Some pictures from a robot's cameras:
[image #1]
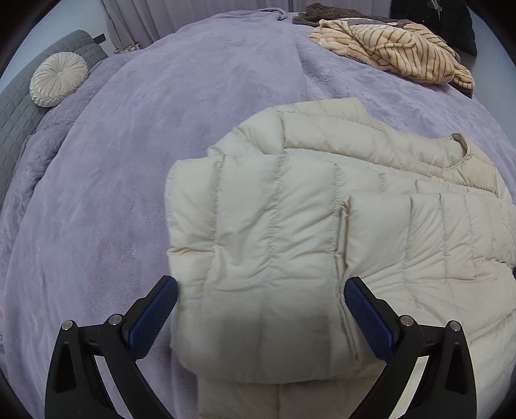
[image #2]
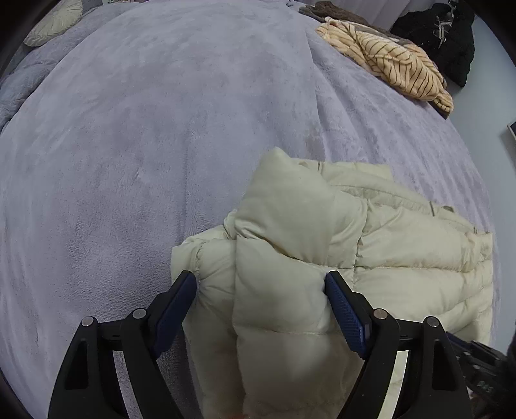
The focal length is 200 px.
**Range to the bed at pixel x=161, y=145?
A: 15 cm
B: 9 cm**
A: 15 cm

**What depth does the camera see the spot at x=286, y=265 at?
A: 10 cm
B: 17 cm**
A: 10 cm

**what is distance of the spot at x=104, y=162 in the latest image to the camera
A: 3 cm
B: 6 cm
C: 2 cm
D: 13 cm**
D: 13 cm

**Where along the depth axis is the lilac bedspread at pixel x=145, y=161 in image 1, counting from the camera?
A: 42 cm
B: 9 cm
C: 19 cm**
C: 19 cm

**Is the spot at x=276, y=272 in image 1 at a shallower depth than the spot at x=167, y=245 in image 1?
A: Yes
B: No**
A: Yes

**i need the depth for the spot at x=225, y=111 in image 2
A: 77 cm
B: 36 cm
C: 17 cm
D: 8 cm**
C: 17 cm

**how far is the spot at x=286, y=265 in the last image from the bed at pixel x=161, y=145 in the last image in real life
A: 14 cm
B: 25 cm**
A: 14 cm

